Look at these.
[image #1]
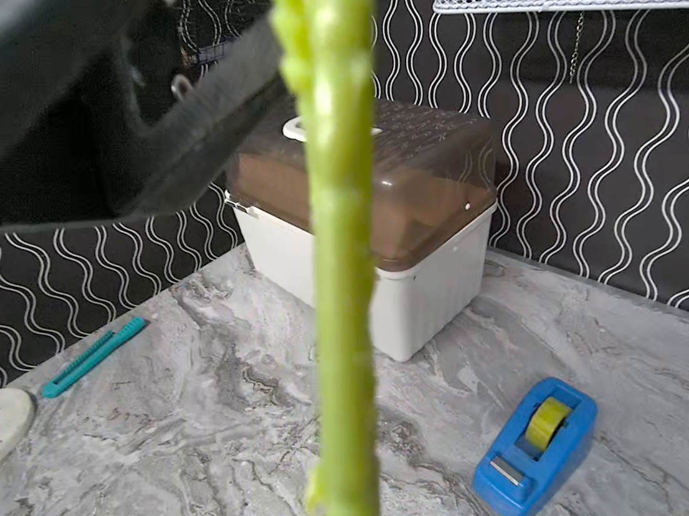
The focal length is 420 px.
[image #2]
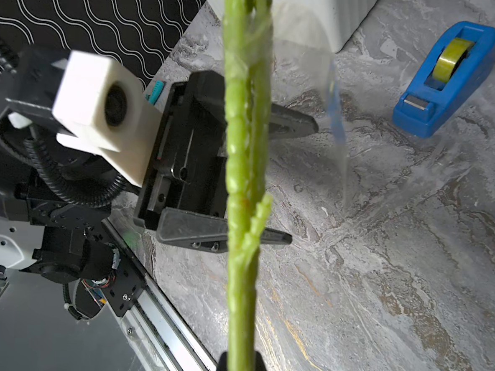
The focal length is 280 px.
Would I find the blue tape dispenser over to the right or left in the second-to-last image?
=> right
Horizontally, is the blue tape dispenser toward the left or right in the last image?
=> right
